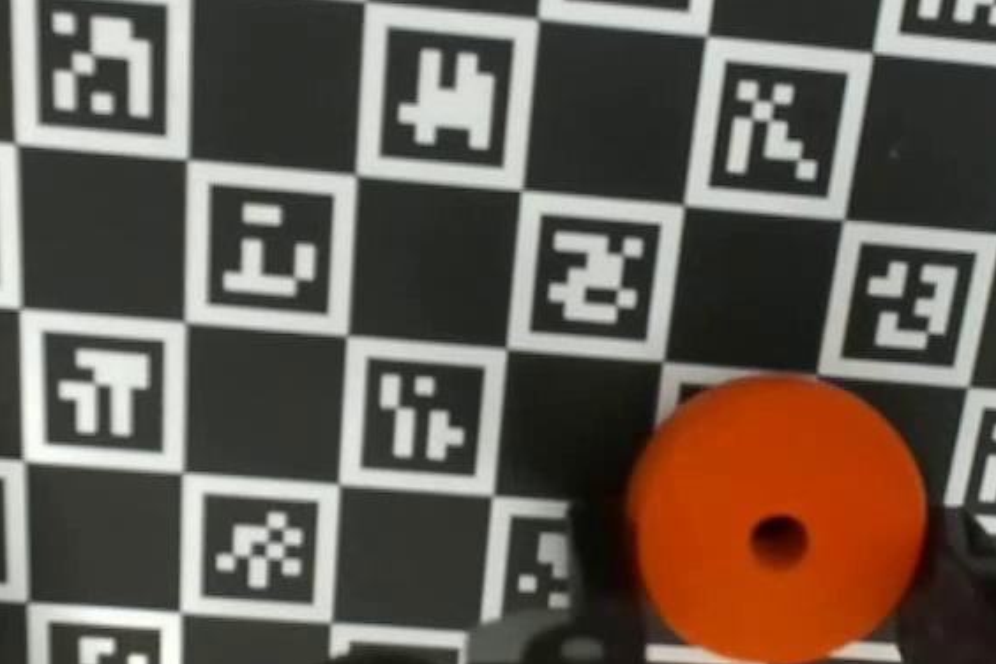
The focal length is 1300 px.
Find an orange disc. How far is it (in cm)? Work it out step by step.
Location: (772, 486)
Opposite edges: (626, 497), (921, 542)
Apparent size = sqrt((921 - 626)**2 + (542 - 497)**2) = 298 px
Real size ~ 3.7 cm
Distance = focal length * real size / apparent size = 1300 * 3.7 / 298 = 16.1 cm
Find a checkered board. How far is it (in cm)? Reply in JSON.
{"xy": [371, 115], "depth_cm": 15.3}
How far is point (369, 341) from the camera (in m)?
0.16
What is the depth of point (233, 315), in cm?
16.0
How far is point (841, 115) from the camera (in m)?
0.16
